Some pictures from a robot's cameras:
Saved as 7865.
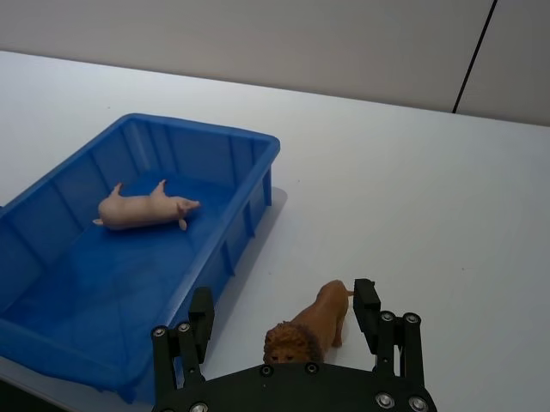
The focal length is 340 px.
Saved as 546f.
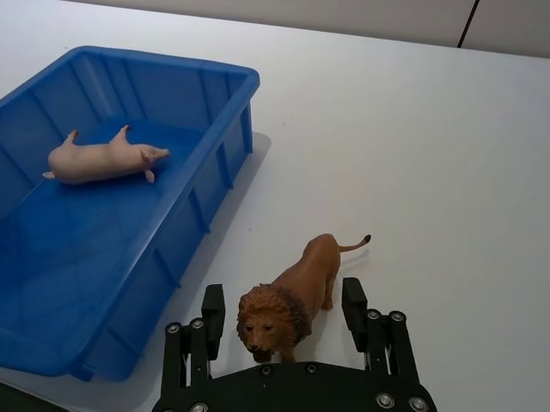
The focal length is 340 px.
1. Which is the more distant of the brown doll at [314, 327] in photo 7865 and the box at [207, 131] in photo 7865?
The box
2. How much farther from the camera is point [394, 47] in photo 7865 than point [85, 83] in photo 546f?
15.3 centimeters
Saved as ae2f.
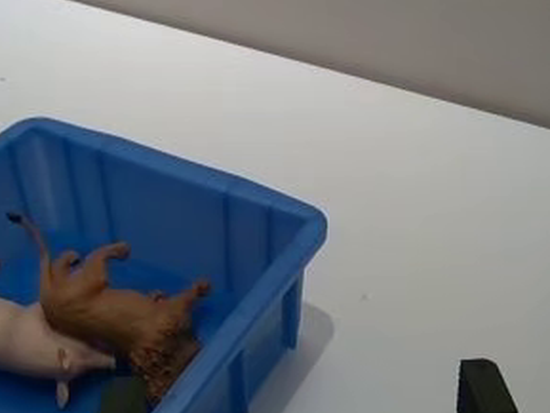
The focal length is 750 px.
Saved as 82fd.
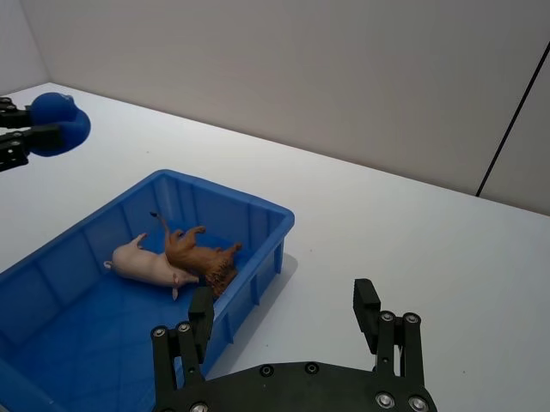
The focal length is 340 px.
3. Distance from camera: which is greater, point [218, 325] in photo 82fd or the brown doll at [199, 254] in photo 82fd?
The brown doll at [199, 254] in photo 82fd
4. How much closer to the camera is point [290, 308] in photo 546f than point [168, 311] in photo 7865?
4.5 centimeters
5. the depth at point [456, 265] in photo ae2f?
41.8 centimeters
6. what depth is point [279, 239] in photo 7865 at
32.6 centimeters
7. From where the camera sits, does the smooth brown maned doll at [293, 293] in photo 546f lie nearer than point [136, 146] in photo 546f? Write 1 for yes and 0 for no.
1
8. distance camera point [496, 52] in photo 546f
43.1 centimeters
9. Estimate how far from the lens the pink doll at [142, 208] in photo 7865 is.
31.7 centimeters
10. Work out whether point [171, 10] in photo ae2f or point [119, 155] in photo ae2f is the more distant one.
Point [171, 10] in photo ae2f
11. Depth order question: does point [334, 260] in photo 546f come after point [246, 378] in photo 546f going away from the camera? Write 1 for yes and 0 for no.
1
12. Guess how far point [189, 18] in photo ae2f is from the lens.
63.6 centimeters
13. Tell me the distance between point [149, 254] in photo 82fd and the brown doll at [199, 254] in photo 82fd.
5.2 centimeters
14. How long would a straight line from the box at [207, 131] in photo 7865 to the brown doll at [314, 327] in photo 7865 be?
22.0 centimeters
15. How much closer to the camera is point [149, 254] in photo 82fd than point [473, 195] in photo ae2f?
12.5 centimeters
